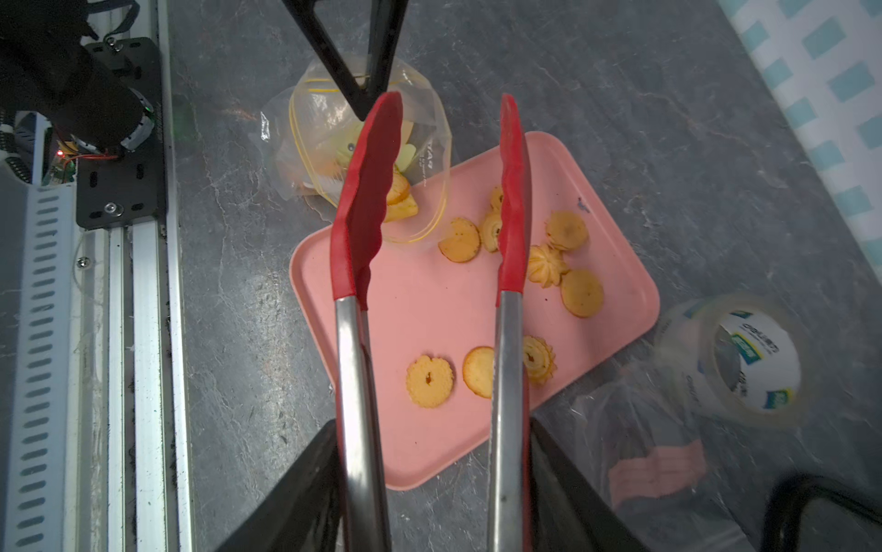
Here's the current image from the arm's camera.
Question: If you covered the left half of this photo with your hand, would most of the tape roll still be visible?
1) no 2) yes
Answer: 2)

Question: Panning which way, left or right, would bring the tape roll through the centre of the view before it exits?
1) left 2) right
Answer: 2)

